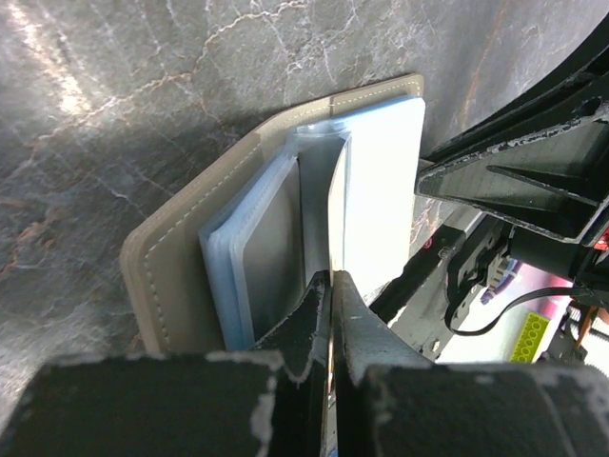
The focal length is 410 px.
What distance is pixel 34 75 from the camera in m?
0.089

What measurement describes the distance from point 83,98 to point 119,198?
2.6 cm

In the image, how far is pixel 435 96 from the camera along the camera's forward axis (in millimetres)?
201

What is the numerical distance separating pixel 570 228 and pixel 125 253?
186mm

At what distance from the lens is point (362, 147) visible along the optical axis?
0.165 meters

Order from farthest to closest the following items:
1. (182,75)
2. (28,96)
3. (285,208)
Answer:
(285,208)
(182,75)
(28,96)

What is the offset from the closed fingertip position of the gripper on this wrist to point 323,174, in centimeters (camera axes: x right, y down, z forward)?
(-0.3, -3.9, 0.7)

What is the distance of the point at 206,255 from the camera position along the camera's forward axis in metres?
0.118

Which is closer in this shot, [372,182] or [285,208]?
[285,208]

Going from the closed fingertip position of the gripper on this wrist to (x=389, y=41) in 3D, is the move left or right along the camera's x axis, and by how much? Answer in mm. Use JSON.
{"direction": "right", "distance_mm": 24}

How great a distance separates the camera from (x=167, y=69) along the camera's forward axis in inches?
4.21

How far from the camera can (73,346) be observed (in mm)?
117

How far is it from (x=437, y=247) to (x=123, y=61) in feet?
0.801

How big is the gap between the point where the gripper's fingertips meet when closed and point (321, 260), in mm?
20

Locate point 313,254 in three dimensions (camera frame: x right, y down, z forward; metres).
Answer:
(0.004, 0.011, 0.166)

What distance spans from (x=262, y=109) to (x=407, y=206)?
0.326 ft

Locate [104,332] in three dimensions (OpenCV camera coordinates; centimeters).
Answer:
(-5.7, 3.0, 12.1)

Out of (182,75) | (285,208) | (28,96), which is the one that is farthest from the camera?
(285,208)

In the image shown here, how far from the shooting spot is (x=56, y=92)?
0.092 m

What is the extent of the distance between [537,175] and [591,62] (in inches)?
1.97

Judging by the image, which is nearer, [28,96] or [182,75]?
[28,96]

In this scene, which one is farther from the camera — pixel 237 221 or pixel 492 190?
pixel 492 190

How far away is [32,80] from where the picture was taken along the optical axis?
89 millimetres

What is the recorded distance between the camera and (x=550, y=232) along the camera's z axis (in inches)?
7.26

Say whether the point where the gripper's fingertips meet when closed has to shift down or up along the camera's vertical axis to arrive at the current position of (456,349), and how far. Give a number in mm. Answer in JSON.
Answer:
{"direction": "down", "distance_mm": 103}

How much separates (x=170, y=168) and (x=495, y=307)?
15.54 inches

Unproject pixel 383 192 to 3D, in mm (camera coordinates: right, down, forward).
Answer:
(36, -16, 185)
